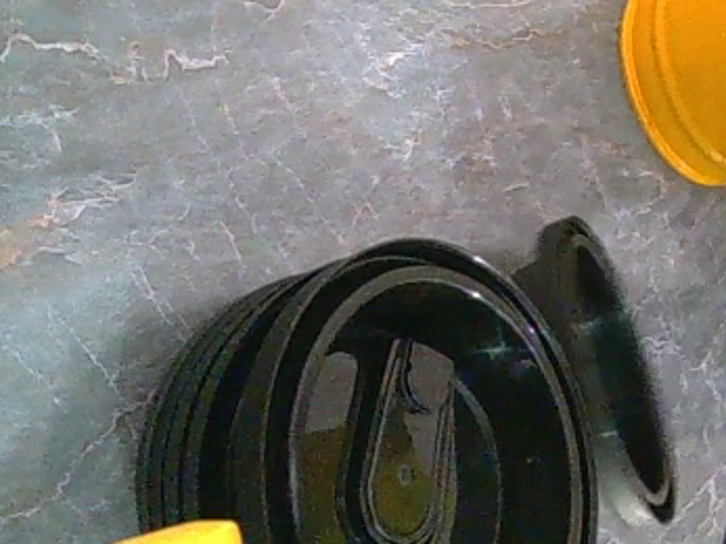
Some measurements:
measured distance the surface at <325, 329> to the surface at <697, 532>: 21.0 cm
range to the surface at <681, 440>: 29.0 cm
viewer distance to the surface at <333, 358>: 16.2 cm
